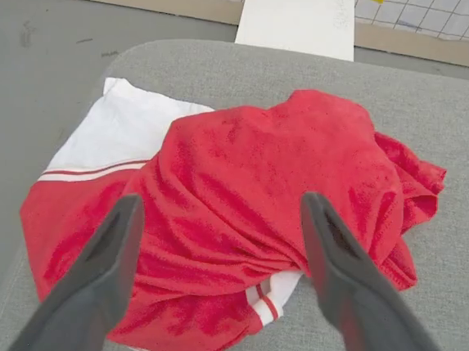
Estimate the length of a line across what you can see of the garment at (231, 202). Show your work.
Actual size ≈ 16.4 cm
Endpoints: (223, 349), (237, 107)
Size in the image = √((237 - 223)² + (349 - 107)²) = 242 px
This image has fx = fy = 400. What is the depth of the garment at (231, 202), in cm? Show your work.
Depth = focal length · actual size / size in the image = 400 · 16.4 / 242 = 27.1 cm
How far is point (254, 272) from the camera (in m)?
0.249
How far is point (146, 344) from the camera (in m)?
0.238
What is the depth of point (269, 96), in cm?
37.2
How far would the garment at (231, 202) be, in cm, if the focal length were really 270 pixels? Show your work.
Depth = focal length · actual size / size in the image = 270 · 16.4 / 242 = 18.3 cm
